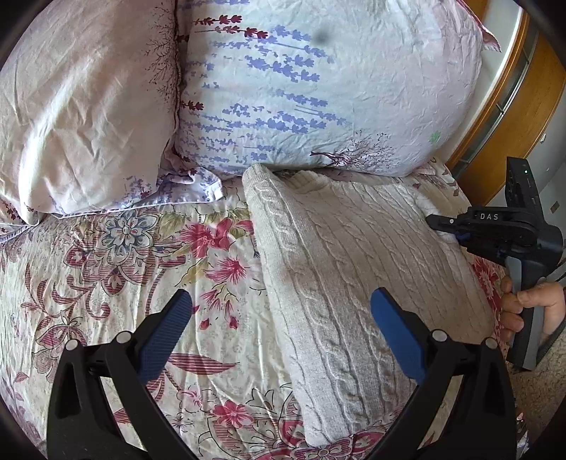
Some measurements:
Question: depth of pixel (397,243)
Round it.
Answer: The depth is 0.19 meters.

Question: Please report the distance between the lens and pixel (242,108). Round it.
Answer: 0.18 meters or so.

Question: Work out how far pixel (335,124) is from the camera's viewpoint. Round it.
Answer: 0.19 meters.

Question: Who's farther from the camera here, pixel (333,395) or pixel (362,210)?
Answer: Farther: pixel (362,210)

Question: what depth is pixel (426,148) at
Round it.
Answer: It's about 0.23 meters away.

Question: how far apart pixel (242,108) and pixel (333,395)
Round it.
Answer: ~0.23 meters

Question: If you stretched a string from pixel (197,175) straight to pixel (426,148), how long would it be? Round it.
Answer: 0.29 meters or so.

